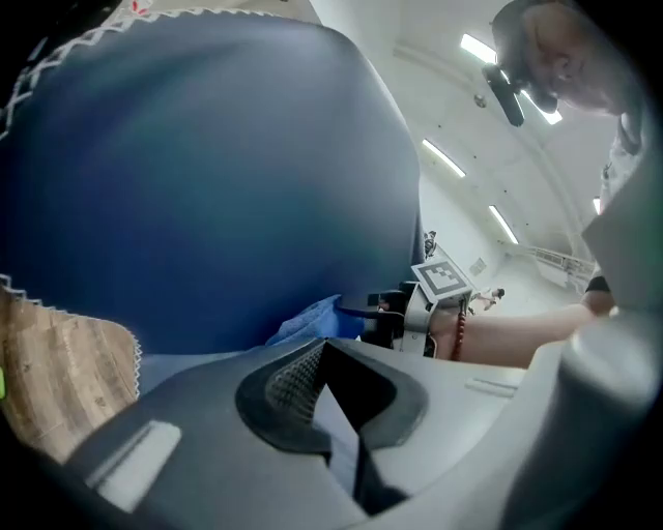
From where the picture was taken, the spot at pixel (414, 175) is about 22.4 cm away.
Measured in 3D, the distance from the spot at pixel (410, 347) to the spot at pixel (429, 222) is 521.6 cm.
Of the pair the spot at pixel (410, 347) and the spot at pixel (429, 222), the one farther out is the spot at pixel (429, 222).
